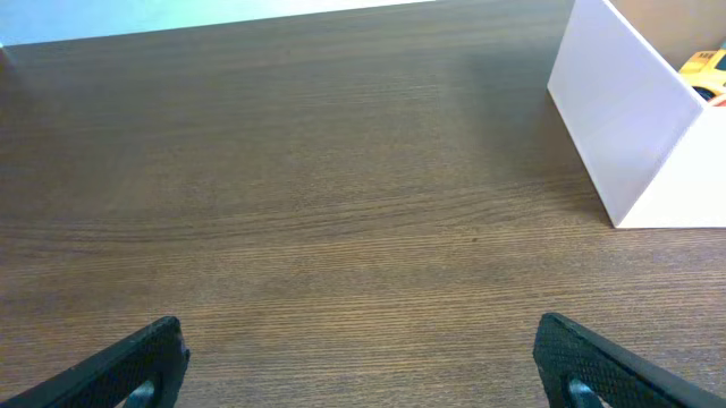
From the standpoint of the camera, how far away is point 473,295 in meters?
0.241

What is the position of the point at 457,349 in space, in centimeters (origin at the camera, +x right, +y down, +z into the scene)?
(5.6, 8.7, 22.0)

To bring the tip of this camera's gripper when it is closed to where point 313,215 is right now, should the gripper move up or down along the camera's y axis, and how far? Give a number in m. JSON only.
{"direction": "up", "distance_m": 0.025}

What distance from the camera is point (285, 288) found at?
25.7 cm

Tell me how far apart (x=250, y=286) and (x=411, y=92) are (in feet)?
0.861

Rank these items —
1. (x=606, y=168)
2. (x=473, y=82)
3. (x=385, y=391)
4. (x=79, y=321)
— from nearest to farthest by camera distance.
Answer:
1. (x=385, y=391)
2. (x=79, y=321)
3. (x=606, y=168)
4. (x=473, y=82)

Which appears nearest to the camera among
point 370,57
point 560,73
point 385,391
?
point 385,391

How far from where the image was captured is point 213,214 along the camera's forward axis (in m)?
0.308

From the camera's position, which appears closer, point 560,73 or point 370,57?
point 560,73

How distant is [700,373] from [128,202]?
16.72 inches

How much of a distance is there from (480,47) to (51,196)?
486mm

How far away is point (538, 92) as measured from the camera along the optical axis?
380 millimetres

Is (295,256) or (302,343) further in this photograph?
(295,256)

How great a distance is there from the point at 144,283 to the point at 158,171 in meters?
0.126

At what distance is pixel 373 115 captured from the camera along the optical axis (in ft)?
1.242

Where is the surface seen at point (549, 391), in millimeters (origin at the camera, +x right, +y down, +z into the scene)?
(46, 46, 90)

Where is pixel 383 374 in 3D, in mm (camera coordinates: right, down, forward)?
(12, 99, 214)

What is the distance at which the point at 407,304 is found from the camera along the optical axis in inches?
9.51

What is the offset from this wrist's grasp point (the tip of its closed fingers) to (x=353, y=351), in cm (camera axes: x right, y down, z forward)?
(-0.6, 5.6, 12.9)

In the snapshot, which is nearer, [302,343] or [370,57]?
[302,343]

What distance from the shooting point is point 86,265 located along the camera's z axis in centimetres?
28.5

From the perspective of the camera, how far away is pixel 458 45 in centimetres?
45.6

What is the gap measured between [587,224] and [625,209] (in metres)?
0.026

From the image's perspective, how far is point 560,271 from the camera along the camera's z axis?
24.6 cm

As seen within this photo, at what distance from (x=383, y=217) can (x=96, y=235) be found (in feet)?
0.785

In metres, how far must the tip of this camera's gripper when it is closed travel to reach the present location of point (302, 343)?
0.150

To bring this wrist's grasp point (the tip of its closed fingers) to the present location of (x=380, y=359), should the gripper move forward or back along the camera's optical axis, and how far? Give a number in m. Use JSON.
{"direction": "forward", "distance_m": 0.125}
